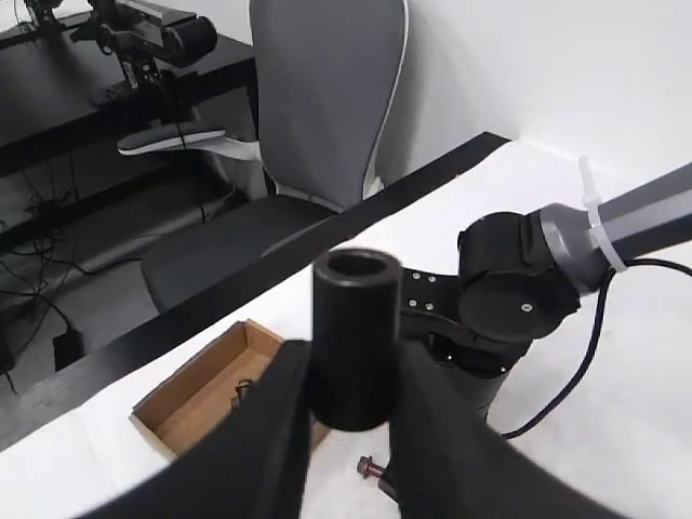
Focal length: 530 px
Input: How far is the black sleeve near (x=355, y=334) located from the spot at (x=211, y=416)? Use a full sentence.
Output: From the black sleeve near (x=355, y=334) to the spot at (x=211, y=416) it is 50.1 centimetres.
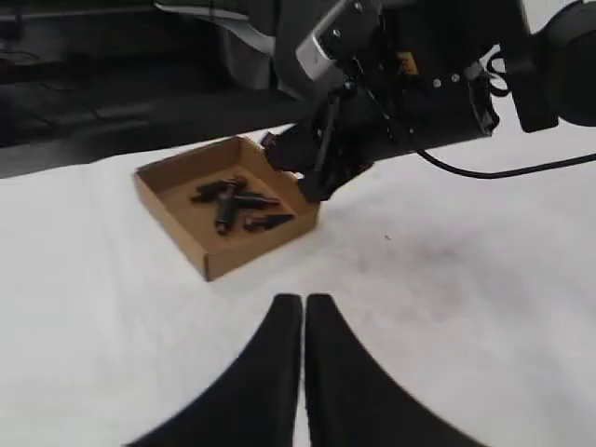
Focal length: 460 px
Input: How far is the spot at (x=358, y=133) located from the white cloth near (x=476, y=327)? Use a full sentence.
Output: From the spot at (x=358, y=133) to the white cloth near (x=476, y=327) it is 24.2 centimetres.
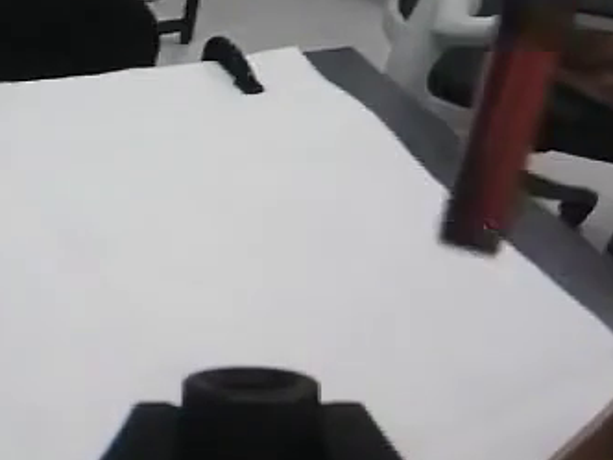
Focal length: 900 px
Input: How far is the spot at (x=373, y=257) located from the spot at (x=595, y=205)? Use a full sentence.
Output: From the spot at (x=373, y=257) to the spot at (x=595, y=205) it is 156.1 centimetres.
